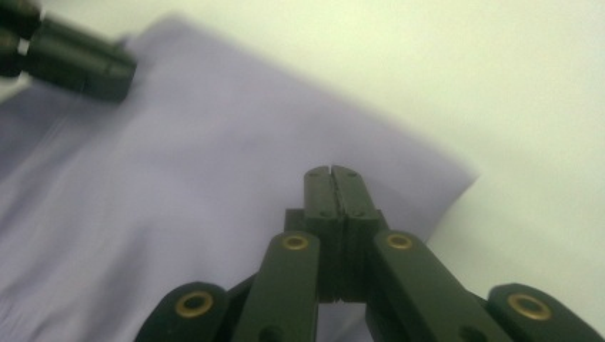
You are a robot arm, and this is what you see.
<question>Report the depth value at the surface at (256,160).
(A) 16.6 centimetres
(B) 9.5 centimetres
(C) 5.4 centimetres
(D) 3.1 centimetres</question>
<answer>A</answer>
<question>Give me the difference in range between the surface at (221,87) and the surface at (104,309), the first being farther.
(A) 6.2 centimetres
(B) 11.3 centimetres</question>
<answer>A</answer>
<question>Distance of the surface at (104,309) relative to the surface at (129,127)?
(A) 41.6 centimetres
(B) 84.6 centimetres
(C) 20.4 centimetres
(D) 10.0 centimetres</question>
<answer>D</answer>
<question>The surface at (129,127) or the surface at (240,225), which one's closer?
(A) the surface at (240,225)
(B) the surface at (129,127)</question>
<answer>A</answer>
<question>Please estimate how far the surface at (240,225) lies from the surface at (256,160).
(A) 6.4 centimetres
(B) 2.2 centimetres
(C) 3.7 centimetres
(D) 11.1 centimetres</question>
<answer>C</answer>
<question>Determine the distance from the surface at (221,87) to the surface at (206,267).
(A) 5.9 centimetres
(B) 3.2 centimetres
(C) 10.7 centimetres
(D) 1.8 centimetres</question>
<answer>C</answer>
<question>How far off is the surface at (113,307) from whoever took this picture?
(A) 27.4 centimetres
(B) 12.7 centimetres</question>
<answer>B</answer>
<question>Distance of the surface at (206,267) from camera < 30 centimetres?
(A) No
(B) Yes</question>
<answer>B</answer>
